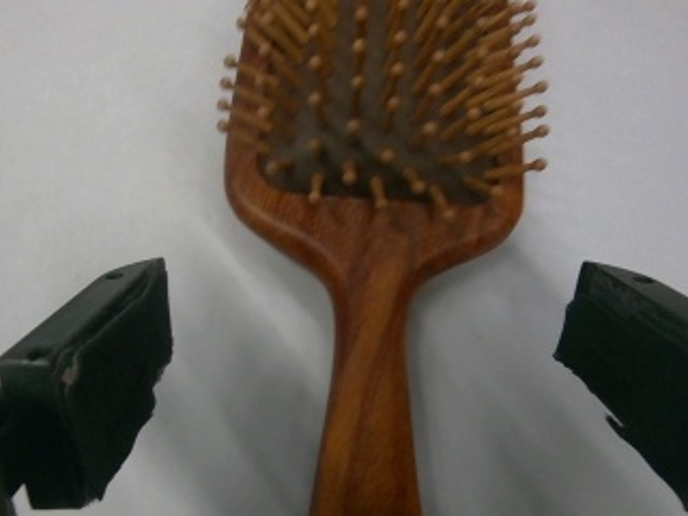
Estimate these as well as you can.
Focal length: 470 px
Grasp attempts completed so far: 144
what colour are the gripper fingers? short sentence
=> The gripper fingers are black.
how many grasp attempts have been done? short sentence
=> 144 grasp attempts have been completed so far.
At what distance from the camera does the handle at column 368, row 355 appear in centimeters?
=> 10.9cm
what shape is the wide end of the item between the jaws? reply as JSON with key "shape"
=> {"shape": "rounded rectangle"}
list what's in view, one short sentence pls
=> There's a paddle hairbrush on a plain surface and two gripper fingers at the sides.
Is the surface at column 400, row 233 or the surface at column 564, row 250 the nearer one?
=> the surface at column 400, row 233
